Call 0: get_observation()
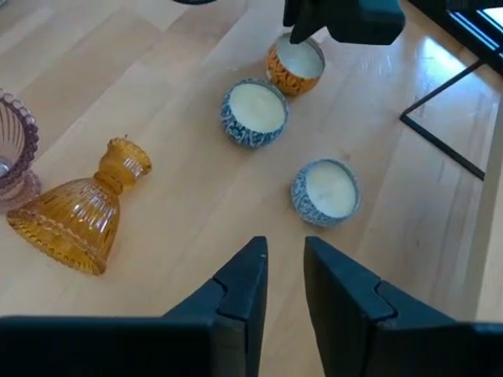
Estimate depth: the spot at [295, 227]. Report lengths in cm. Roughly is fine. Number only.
32
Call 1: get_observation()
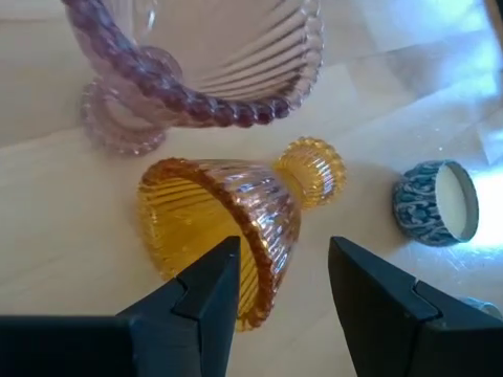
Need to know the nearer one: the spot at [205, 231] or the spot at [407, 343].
spot at [407, 343]
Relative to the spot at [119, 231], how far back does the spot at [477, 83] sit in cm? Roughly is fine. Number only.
23
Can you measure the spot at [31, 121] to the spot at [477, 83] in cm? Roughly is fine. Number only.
42
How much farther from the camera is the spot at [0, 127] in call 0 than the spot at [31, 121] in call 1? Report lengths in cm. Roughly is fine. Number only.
6
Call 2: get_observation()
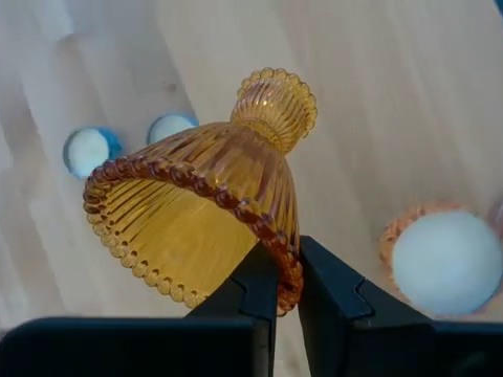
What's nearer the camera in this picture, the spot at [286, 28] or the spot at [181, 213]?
spot at [181, 213]
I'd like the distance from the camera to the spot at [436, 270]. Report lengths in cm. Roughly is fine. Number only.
17
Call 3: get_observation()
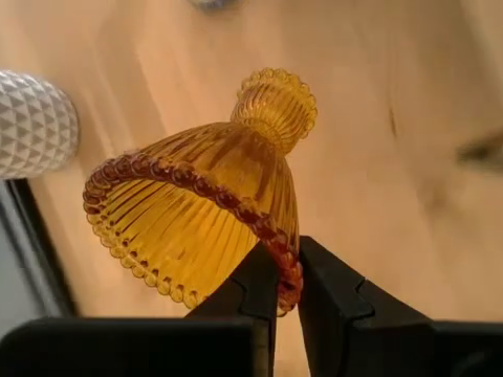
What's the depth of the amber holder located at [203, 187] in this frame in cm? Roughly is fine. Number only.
8
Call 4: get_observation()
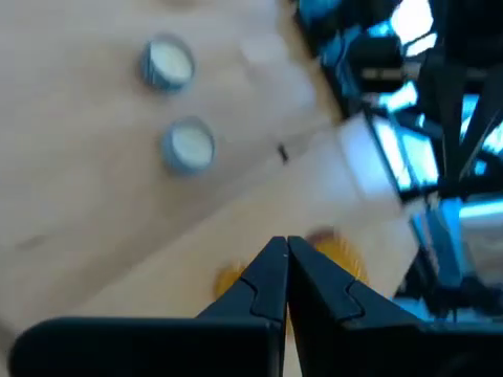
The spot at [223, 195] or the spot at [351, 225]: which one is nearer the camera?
spot at [351, 225]
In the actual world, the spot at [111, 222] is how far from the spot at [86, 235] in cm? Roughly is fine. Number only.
3
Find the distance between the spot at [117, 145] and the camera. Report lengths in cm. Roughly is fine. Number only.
36
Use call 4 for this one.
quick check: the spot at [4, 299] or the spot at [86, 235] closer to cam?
spot at [4, 299]
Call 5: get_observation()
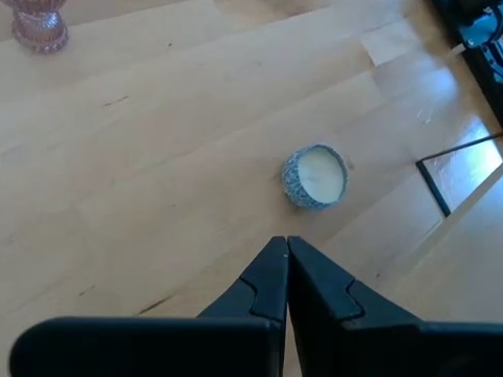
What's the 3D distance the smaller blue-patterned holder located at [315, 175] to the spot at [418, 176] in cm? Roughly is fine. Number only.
18
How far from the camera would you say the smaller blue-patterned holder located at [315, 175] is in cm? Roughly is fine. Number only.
32
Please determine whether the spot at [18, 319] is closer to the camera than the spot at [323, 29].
yep
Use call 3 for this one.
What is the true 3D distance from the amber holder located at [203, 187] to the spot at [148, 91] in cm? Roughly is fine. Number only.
36
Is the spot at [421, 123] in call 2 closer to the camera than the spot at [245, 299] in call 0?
nope
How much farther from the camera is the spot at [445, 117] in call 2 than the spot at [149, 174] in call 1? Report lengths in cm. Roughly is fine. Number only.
8
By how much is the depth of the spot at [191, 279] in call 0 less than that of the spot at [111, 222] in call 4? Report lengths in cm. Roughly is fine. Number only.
7
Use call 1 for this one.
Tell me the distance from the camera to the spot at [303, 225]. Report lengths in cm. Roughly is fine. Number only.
20
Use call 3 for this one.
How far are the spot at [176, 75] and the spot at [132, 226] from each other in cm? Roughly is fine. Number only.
31
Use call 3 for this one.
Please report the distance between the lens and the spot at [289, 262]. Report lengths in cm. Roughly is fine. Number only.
8
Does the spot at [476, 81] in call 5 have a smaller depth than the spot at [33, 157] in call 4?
nope
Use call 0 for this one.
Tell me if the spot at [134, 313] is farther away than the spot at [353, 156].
nope
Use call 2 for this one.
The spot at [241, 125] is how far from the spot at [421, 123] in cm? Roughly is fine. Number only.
14
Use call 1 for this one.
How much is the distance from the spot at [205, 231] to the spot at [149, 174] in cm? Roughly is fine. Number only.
3
